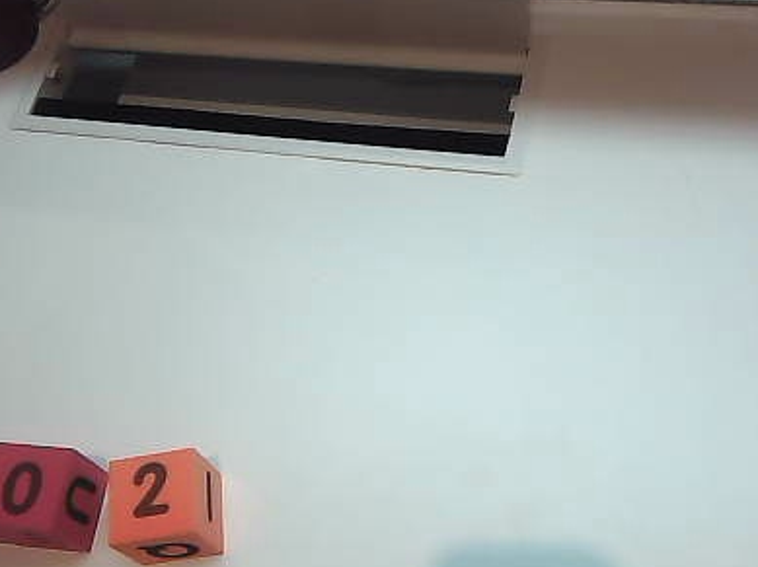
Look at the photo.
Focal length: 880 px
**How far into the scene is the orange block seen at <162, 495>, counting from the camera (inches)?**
~19.5 inches

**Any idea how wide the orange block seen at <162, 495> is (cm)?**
~6.2 centimetres

